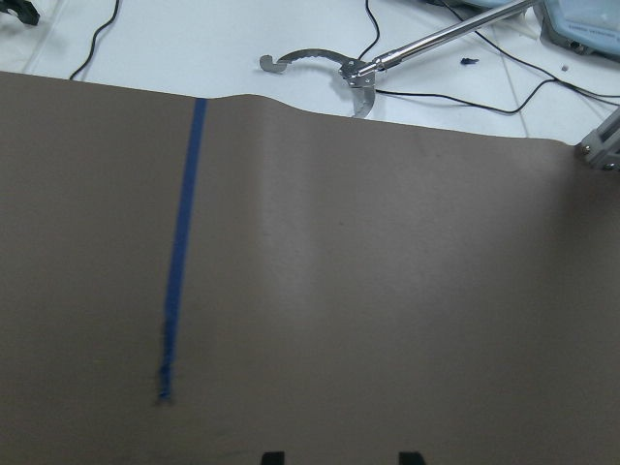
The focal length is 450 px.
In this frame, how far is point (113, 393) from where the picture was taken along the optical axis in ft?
0.892

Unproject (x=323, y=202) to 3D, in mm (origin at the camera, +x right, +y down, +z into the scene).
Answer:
(10, -26, 367)

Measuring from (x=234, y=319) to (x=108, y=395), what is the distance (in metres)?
0.088

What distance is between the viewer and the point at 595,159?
0.428 meters

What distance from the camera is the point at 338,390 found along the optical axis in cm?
29.5

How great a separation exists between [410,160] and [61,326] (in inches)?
11.92

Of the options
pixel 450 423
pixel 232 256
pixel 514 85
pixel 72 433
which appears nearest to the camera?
pixel 72 433

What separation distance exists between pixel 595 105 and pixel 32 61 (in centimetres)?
76.4

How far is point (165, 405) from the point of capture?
0.274m

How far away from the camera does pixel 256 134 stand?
38.9 cm

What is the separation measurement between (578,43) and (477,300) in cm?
59.3

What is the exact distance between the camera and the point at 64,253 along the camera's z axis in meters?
0.309

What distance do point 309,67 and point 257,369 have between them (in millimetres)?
440

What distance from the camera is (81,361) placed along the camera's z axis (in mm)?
278

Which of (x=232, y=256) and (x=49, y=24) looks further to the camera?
(x=49, y=24)

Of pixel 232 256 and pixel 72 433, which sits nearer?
pixel 72 433

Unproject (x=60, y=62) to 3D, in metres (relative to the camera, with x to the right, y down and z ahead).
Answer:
(-0.298, -0.206, 0.535)

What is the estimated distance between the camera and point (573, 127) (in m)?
0.634

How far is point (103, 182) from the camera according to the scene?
342mm

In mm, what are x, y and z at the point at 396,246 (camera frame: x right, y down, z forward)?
(69, 9, 359)

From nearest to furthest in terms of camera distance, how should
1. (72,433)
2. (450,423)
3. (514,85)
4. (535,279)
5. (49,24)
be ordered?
1. (72,433)
2. (450,423)
3. (535,279)
4. (49,24)
5. (514,85)

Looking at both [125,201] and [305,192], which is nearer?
[125,201]

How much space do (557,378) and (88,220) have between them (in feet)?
1.172
